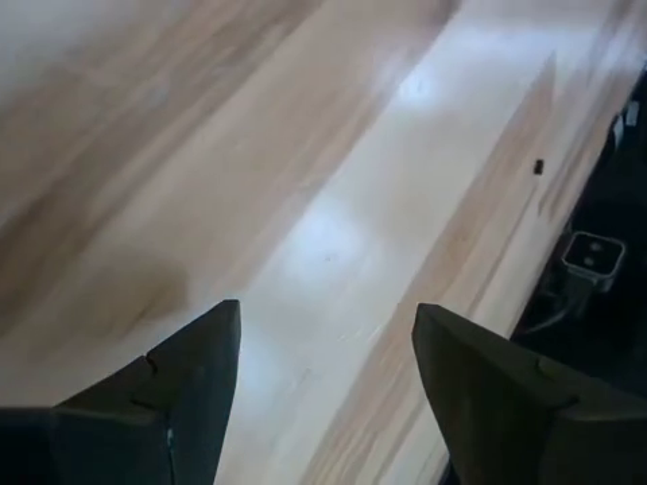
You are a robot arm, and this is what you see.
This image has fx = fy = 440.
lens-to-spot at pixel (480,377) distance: 7.9 cm
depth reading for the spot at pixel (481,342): 8.4 cm
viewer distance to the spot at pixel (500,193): 27.4 cm
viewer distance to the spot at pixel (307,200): 13.3 cm
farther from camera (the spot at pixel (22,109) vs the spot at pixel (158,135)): the spot at pixel (158,135)
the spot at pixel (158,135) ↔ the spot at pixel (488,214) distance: 22.3 cm
